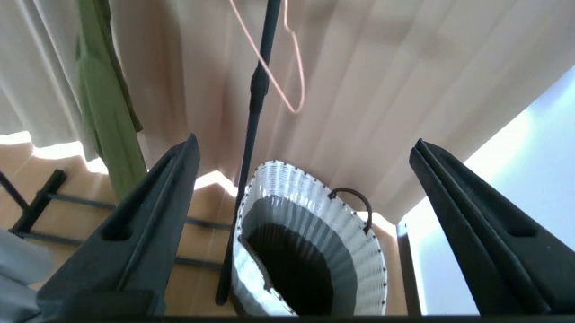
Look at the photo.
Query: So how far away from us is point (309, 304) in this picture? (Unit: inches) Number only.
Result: 38.2
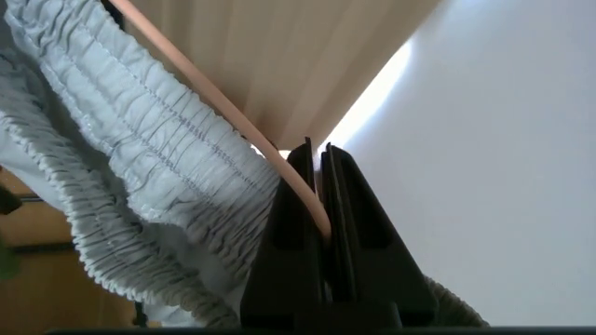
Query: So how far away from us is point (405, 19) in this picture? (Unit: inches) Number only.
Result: 30.8
